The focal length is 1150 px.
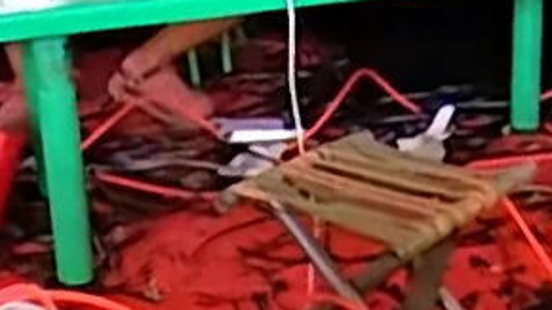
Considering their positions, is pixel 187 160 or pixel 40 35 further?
pixel 187 160

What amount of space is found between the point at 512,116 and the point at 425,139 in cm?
18.7

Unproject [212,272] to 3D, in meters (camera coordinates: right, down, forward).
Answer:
(-0.105, 0.196, 1.891)

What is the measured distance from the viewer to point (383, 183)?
1560 mm

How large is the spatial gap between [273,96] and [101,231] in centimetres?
87.8

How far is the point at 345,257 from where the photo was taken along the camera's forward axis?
1782mm

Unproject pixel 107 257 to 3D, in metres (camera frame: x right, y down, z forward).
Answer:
(-0.295, 0.180, 1.987)

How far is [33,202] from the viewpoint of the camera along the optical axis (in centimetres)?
218.6

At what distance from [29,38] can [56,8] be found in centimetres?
6.8

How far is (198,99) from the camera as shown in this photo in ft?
9.311

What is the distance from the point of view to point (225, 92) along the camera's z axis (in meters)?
2.834

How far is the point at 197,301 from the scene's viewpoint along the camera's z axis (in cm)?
183.7

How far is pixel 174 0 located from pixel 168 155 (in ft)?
2.452

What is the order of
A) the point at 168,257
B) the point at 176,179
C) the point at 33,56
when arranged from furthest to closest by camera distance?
the point at 176,179 → the point at 168,257 → the point at 33,56

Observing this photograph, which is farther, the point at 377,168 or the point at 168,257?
the point at 168,257

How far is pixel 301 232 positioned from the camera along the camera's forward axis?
156.6 cm

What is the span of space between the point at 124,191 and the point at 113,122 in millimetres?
271

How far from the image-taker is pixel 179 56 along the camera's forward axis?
2808 mm

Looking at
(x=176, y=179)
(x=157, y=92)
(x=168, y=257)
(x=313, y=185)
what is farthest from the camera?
(x=157, y=92)

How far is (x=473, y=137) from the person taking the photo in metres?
2.466

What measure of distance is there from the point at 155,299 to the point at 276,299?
0.650 ft

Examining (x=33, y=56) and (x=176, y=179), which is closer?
(x=33, y=56)

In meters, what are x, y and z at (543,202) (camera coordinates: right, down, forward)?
(0.484, 0.087, 2.125)
